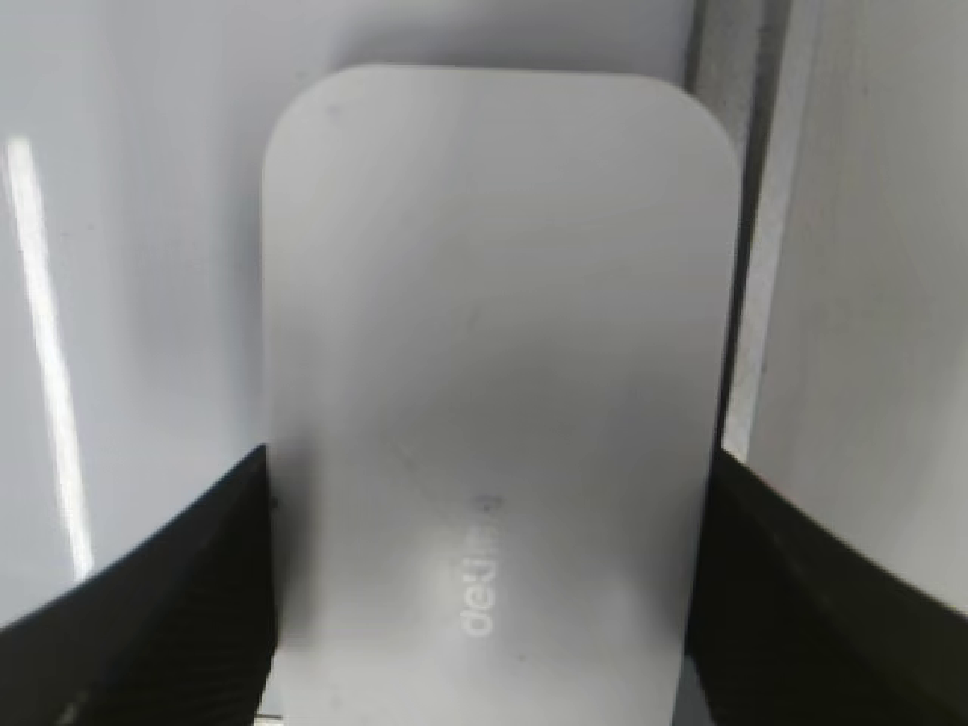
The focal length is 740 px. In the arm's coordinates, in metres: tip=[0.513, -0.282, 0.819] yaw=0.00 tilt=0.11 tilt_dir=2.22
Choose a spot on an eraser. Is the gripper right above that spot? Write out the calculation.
Eraser: at (492, 378)
Spot straight below the gripper: (480, 491)
Offset right in the image: about 0.003 m
Offset up in the image: about 0.027 m
Image right, in the arm's axes = (cos(yaw), sin(yaw)) = (cos(0.00), sin(0.00)) = (1.000, 0.000)
Image up, in the arm's axes = (-sin(yaw), cos(yaw)) = (0.000, 1.000)
Move = offset right * image right + offset up * image up = 0.003 * (1.000, 0.000) + 0.027 * (0.000, 1.000) = (0.003, 0.027) m
Target = tip + move = (0.513, -0.282) + (0.003, 0.027) = (0.516, -0.255) m
Distance to move = sqrt(0.003^2 + 0.027^2) = 0.027 m
Lined up (within 0.02 m)? 0.027 >= 0.02, so no
